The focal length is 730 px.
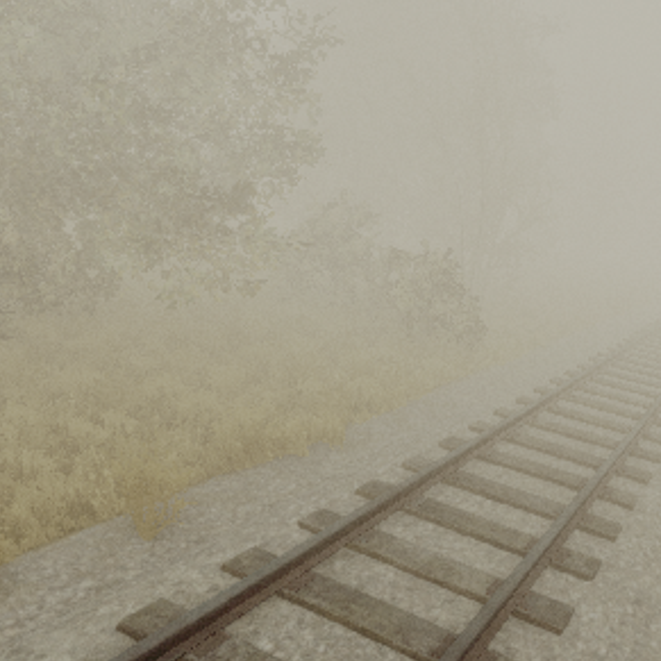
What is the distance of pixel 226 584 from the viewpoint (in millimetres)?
5820

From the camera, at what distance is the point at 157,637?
4766mm

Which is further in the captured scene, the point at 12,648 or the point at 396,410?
the point at 396,410

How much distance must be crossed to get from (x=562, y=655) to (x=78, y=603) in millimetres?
3545

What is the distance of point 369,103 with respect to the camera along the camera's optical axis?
28234 mm

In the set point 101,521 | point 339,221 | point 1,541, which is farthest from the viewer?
point 339,221

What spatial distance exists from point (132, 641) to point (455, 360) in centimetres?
1101

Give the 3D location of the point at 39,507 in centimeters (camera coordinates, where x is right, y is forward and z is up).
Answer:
(-269, 753, -167)

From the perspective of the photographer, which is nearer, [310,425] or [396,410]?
[310,425]

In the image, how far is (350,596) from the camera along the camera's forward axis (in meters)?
5.69

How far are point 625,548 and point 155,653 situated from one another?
181 inches

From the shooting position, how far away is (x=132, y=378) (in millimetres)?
11925

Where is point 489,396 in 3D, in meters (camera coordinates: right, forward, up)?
(2.83, 12.46, -1.14)

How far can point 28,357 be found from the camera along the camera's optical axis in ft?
37.5

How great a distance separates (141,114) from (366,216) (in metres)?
8.50

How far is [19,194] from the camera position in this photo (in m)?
13.1

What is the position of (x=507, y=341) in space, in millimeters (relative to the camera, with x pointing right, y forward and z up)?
(4282, 16841, -258)

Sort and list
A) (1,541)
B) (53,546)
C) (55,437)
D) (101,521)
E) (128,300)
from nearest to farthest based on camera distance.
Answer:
(1,541), (53,546), (101,521), (55,437), (128,300)

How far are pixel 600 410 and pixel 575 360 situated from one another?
405 centimetres

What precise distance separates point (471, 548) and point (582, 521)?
1469 millimetres

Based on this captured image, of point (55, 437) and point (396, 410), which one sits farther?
point (396, 410)

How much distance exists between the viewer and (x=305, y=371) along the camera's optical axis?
1227cm

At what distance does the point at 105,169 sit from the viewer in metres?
13.8
